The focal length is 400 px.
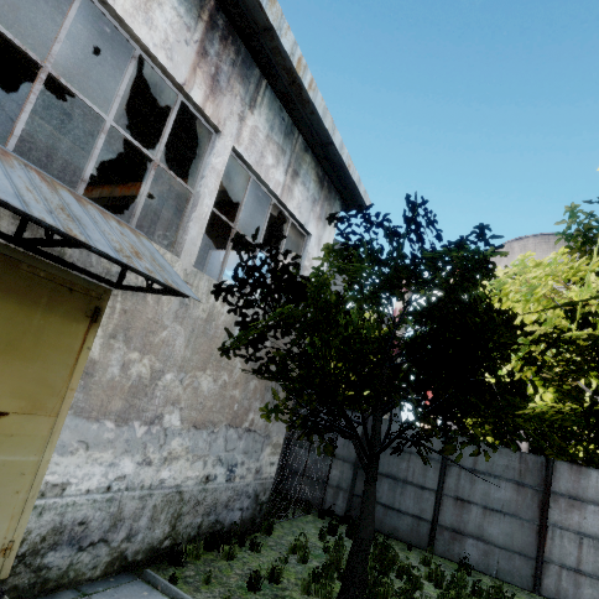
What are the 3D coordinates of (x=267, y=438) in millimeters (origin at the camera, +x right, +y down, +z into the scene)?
(-814, 3631, 10102)

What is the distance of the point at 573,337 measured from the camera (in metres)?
5.64

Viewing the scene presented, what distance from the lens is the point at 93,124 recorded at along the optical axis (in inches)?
489

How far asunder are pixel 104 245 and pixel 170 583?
19.2 ft

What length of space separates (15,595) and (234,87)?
29.3 feet

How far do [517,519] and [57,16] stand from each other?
56.7 feet

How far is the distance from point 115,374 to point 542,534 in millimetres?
12232

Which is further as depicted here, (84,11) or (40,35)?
(40,35)

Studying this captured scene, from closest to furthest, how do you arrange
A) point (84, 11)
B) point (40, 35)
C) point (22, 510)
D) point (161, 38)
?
point (22, 510) < point (161, 38) < point (84, 11) < point (40, 35)

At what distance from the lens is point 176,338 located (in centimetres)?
718

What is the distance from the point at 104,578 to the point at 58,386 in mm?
3443

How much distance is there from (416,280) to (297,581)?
6.55 m

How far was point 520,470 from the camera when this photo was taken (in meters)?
11.6

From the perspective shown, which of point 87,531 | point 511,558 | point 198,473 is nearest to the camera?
point 87,531

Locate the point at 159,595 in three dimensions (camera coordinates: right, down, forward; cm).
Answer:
(-224, 475, 611)

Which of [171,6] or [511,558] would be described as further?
[511,558]

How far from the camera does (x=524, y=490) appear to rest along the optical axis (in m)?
11.4

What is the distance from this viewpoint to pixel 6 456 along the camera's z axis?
16.1ft

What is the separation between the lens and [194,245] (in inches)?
291

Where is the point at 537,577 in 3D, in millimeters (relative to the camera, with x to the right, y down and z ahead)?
(6705, 7828, 10615)

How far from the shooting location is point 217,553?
323 inches

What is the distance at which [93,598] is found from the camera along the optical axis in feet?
18.5

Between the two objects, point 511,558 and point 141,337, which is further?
point 511,558
